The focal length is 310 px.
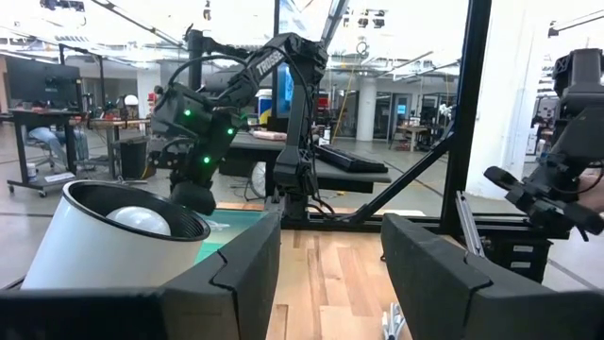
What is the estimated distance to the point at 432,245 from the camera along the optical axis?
7.9cm

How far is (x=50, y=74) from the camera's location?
9.981ft

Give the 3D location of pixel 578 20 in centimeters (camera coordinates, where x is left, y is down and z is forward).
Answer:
(-347.8, -194.4, 385.6)

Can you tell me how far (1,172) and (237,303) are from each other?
14.953ft

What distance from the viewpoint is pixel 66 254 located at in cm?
18.8

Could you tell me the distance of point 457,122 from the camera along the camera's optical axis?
608 mm

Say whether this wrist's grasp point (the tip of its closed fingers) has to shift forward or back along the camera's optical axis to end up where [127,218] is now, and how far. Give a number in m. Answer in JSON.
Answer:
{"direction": "forward", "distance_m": 0.133}

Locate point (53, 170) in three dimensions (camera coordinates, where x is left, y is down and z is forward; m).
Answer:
(2.676, -0.029, 3.215)

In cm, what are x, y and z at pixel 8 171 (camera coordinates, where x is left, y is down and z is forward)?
(323.7, -1.9, 330.0)

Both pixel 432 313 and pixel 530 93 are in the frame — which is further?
pixel 530 93

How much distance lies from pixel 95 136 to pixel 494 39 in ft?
15.25

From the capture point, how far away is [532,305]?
4.5 cm

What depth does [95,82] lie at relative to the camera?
4.28 m

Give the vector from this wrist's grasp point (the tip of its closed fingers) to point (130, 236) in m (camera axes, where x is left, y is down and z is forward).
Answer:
(0.123, 0.022, 0.088)

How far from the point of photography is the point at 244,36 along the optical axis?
4.14 meters

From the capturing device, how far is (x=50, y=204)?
2686mm

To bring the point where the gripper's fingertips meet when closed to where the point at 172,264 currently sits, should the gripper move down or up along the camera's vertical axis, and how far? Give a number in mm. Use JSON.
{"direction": "down", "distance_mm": 47}

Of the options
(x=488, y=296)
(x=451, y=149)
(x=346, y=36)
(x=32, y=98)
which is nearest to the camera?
(x=488, y=296)

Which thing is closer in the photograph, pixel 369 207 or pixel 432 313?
pixel 432 313

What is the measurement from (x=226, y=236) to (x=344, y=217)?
10.45 inches

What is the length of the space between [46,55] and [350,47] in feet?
13.90

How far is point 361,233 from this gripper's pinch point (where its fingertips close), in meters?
0.61

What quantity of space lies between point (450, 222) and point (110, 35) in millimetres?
4973

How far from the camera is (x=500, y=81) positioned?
3.16 m

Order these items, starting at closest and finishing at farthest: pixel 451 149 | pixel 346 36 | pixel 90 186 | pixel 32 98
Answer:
pixel 90 186 → pixel 451 149 → pixel 32 98 → pixel 346 36

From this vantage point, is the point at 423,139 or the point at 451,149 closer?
the point at 451,149

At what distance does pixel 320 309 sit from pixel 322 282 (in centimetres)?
6.7
